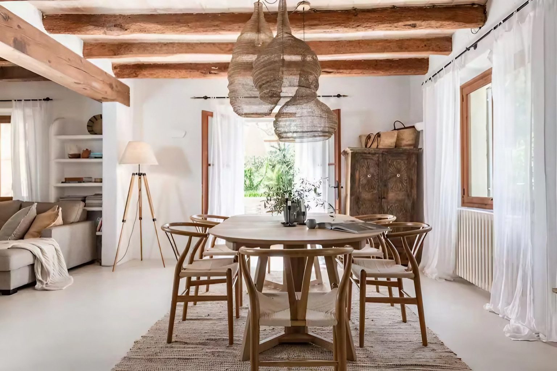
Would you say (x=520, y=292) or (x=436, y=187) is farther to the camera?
(x=436, y=187)

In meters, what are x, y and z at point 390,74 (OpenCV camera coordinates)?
(1.47, -1.46, 5.08)

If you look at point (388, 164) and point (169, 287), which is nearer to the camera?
point (169, 287)

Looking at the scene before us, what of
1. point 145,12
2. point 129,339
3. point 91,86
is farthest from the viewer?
point 91,86

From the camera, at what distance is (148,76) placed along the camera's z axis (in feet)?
17.0

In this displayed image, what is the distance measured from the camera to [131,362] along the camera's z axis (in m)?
2.27

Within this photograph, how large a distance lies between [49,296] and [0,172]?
316 centimetres

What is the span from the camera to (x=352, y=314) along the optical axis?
10.3 feet

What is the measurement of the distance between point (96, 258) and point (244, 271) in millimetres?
4405

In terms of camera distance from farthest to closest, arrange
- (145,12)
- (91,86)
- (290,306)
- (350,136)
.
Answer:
(350,136), (91,86), (145,12), (290,306)

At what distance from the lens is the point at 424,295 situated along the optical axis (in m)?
3.69

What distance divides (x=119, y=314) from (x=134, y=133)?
10.4 ft

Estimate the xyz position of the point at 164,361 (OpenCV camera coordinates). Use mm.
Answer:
(-678, 1040, 2295)

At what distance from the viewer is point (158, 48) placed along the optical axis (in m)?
4.47

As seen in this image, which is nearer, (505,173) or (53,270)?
(505,173)

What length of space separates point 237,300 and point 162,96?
12.1ft

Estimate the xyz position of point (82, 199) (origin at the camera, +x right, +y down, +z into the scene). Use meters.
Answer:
(-2.76, 0.19, 5.47)

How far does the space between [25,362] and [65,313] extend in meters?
0.92

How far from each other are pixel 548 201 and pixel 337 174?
2.96m

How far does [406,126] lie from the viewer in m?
5.46

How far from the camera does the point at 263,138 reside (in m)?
8.63

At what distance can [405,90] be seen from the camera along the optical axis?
5.55 meters

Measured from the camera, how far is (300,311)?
1.81 m
